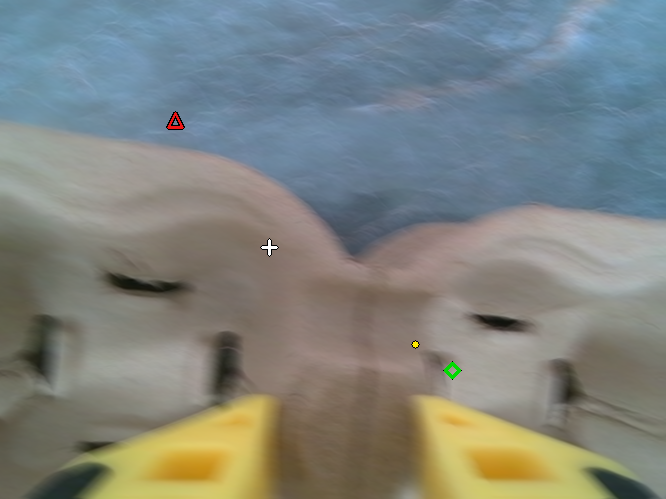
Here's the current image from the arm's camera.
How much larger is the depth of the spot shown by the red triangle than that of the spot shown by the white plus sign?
0.116 m more distance.
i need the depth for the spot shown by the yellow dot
I'd say 0.096 m.
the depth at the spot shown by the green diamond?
Around 0.137 m.
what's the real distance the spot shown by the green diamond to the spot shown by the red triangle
Roughly 0.163 m in a straight line.
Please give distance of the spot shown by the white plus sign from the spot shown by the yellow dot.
Estimated: 0.037 m.
